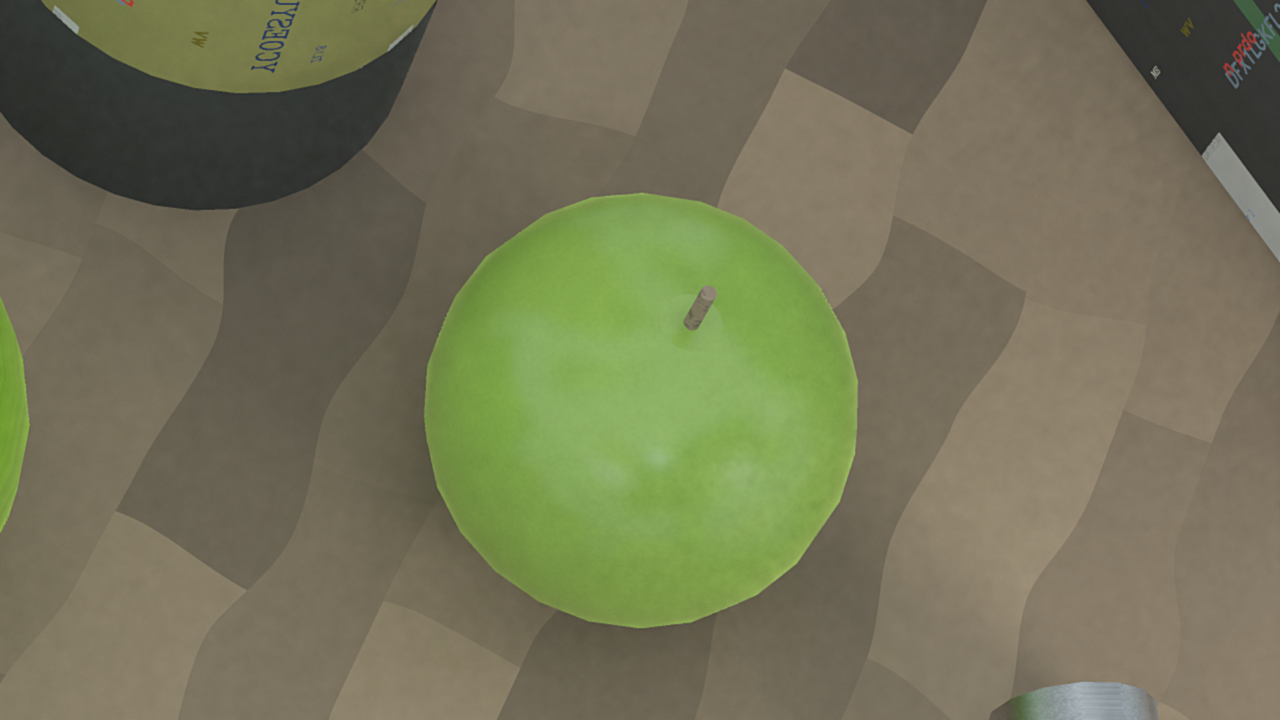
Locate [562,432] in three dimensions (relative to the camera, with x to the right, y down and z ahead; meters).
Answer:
(-0.012, 0.011, 0.726)

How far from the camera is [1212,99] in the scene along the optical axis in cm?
82.9

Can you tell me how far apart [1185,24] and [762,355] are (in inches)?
5.18

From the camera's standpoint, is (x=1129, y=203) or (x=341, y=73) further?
(x=1129, y=203)

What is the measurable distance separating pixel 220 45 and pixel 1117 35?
18.0cm

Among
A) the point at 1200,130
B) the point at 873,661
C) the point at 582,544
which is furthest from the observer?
the point at 1200,130

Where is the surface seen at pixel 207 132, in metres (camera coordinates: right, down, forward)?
(-0.068, -0.036, 0.765)

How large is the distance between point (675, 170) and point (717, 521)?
100 mm

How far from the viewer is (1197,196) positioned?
0.836 m

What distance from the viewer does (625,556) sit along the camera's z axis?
0.731 metres

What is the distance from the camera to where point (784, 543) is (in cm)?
74.1

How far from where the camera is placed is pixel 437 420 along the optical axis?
2.443 ft

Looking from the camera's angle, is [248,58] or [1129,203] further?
[1129,203]

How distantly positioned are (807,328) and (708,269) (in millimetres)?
18

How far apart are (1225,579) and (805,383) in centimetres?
10.5

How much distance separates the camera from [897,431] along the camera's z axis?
2.632 ft

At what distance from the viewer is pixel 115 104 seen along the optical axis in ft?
2.500

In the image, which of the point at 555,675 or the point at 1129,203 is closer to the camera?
the point at 555,675

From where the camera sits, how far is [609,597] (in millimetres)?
739

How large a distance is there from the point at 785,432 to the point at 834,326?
0.024 m

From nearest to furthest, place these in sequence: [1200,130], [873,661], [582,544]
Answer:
[582,544] < [873,661] < [1200,130]

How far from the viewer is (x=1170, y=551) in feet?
2.641

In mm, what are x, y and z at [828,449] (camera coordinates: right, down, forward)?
(29, 14, 740)
